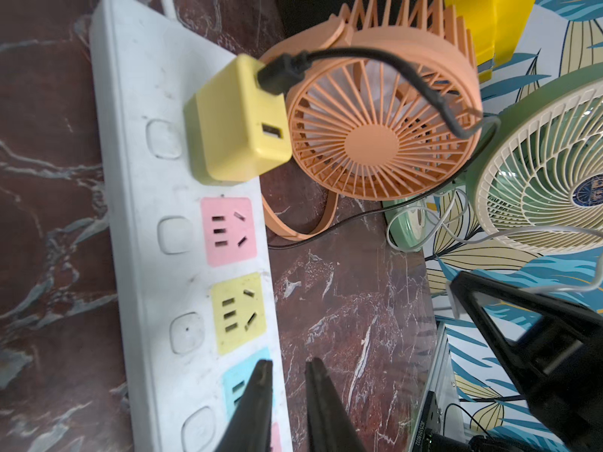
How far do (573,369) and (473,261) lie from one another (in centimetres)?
49.9

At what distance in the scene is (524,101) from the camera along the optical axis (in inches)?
12.94

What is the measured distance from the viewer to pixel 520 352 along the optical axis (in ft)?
0.644

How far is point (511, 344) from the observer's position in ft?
0.688

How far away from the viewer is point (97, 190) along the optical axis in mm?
116

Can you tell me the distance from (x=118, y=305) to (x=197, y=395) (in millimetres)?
55

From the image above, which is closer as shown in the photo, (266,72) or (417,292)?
(266,72)

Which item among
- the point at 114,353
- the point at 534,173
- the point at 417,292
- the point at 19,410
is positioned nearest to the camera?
the point at 19,410

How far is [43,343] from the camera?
0.097 meters

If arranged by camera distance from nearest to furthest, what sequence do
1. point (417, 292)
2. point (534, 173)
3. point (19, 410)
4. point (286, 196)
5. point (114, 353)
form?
point (19, 410), point (114, 353), point (286, 196), point (534, 173), point (417, 292)

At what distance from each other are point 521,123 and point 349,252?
246 millimetres

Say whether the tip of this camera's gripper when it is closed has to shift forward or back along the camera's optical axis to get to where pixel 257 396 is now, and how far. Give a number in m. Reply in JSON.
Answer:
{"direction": "back", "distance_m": 0.023}

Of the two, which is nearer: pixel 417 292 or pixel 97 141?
pixel 97 141

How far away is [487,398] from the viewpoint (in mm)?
668

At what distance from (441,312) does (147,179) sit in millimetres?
745

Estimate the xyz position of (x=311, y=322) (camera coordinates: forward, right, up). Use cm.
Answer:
(23.9, 0.9, -8.5)

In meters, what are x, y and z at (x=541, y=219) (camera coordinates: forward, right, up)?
(0.369, 0.331, 0.009)

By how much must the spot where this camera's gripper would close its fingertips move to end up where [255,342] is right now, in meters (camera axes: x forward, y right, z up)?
(0.050, -0.022, -0.013)

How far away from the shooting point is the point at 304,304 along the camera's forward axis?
0.765ft

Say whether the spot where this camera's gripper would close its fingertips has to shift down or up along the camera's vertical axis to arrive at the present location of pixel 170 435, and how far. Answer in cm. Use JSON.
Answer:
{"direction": "down", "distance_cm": 3.3}

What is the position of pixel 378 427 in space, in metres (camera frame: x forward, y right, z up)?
(0.322, 0.095, -0.236)

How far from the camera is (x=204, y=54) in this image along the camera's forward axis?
0.137 metres

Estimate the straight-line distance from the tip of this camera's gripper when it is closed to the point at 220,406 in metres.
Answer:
0.056

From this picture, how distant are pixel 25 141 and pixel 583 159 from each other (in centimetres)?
48.8

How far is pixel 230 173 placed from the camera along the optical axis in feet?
0.373

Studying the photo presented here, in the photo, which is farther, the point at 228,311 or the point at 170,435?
the point at 228,311

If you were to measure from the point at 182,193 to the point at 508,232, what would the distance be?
45.7 centimetres
